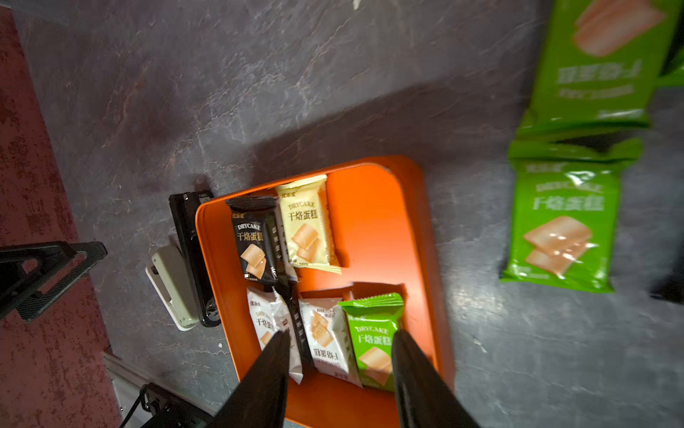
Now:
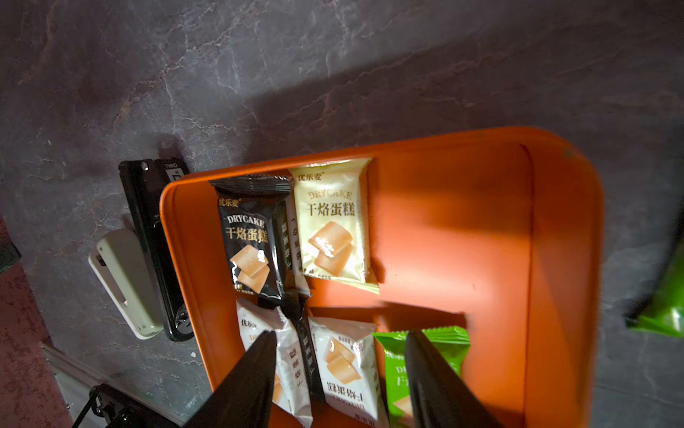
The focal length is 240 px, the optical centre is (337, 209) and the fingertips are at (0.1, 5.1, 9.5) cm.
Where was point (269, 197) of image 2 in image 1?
[263, 209]
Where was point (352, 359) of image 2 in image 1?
[326, 325]
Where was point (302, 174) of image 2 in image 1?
[284, 193]
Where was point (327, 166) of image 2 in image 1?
[299, 187]
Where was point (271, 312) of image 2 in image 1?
[269, 293]
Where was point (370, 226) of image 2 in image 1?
[330, 225]
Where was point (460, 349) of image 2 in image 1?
[396, 309]
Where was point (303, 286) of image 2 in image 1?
[292, 274]
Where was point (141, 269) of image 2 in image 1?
[182, 274]
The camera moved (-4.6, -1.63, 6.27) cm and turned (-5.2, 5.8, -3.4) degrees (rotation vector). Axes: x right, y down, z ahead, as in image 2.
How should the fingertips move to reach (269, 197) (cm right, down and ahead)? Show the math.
In image 1: (263, 209)
Lens distortion: small
With the camera's turn undone = (263, 209) rotated by (5.2, -5.8, 3.4) degrees = (236, 181)
Disparity in x = 236 - 269 = -33 px
Pixels from centre = 236 - 337 = -101 px
Depth = (focal length * move right - pixels from centre * move ahead) / disparity = (240 * (-4.6) - (-101) * 6.27) / (-33) = (-1104 - (-633.27)) / (-33) = -470.73 / (-33) = 14.3 cm
Right of the camera = (x - centre x) * depth / focal length = (269 - 337) * 14.3 / 240 = -4.1 cm
Down from the camera = (y - centre y) * depth / focal length = (197 - 209) * 14.3 / 240 = -0.7 cm
From the fingertips = (right, down, depth) - fingertips = (-4.1, -0.7, 14.3) - (0.1, 5.1, 9.5) = (-4.2, -5.8, 4.8) cm
Would the fingertips close on that exact spot? no
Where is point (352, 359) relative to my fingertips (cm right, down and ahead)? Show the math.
In image 1: (326, 325)
Lens distortion: small
With the camera's turn undone = (326, 325) rotated by (5.2, -5.8, 3.4) degrees = (296, 299)
Disparity in y = 299 - 359 = -60 px
Pixels from centre = 299 - 209 = 90 px
Depth = (focal length * move down - pixels from centre * move ahead) / disparity = (240 * (-1.63) - 90 * 6.27) / (-60) = (-391.2 - 564.3) / (-60) = -955.5 / (-60) = 15.9 cm
Right of the camera: about 1.0 cm
Down from the camera: about 9.3 cm
From the fingertips = (right, down, depth) - fingertips = (1.0, 9.3, 15.9) - (0.1, 5.1, 9.5) = (0.9, 4.2, 6.4) cm
Would the fingertips close on that exact spot? no
